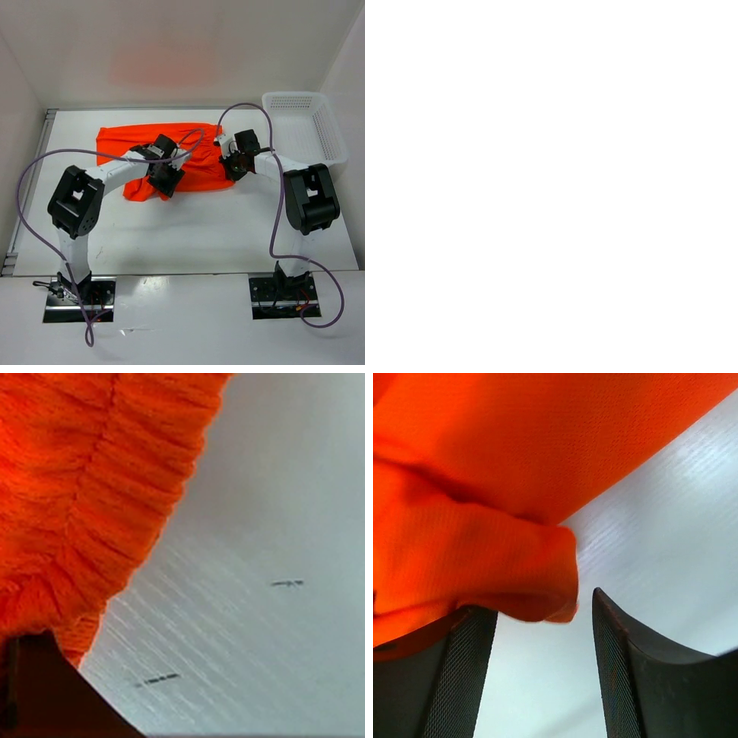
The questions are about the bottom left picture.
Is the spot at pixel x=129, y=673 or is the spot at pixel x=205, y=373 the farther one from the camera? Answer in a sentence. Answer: The spot at pixel x=129, y=673 is further.
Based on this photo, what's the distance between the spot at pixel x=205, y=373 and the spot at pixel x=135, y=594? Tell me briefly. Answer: Looks like 60 millimetres.
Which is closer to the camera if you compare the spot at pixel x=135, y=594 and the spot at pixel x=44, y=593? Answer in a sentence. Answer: The spot at pixel x=44, y=593 is nearer.
